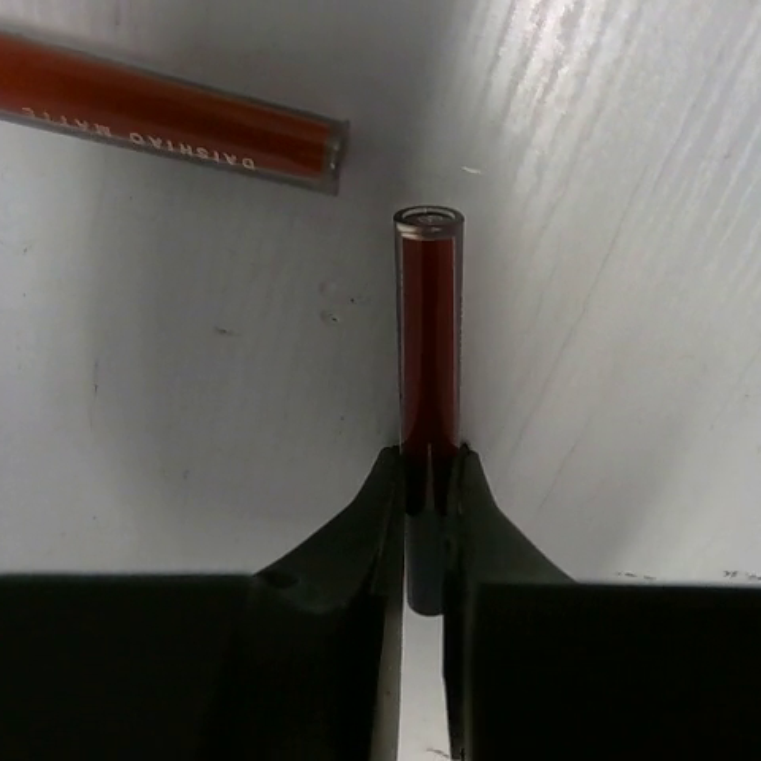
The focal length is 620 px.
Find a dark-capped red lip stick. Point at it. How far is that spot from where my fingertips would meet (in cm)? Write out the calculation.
Where the fingertips would meet: at (433, 459), depth ≈ 14.9 cm
Dark-capped red lip stick: at (13, 78), depth ≈ 9.4 cm
Forward = object depth − fingertip depth = 9.4 − 14.9 = -5.5 cm
Right of the fingertips ≈ -6.2 cm
Down from the fingertips ≈ -6.4 cm
Total distance = √(forward² + right² + down²) = √((-5.5)² + (-6.2)² + (-6.4)²) = 10.5 cm
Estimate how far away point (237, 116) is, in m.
0.101
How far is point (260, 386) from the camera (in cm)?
13.5
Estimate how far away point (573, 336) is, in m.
0.134
